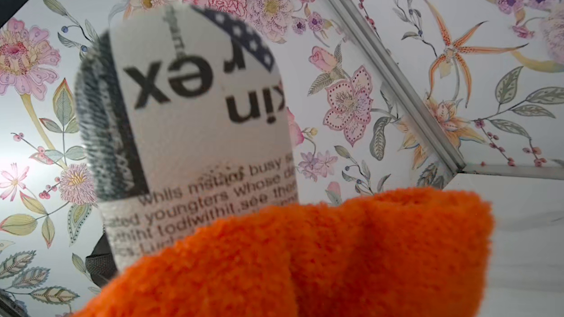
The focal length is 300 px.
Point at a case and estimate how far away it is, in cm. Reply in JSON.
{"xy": [196, 118], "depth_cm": 7.8}
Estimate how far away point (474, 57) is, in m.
0.571
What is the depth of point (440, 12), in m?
0.563
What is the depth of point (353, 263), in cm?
8.0
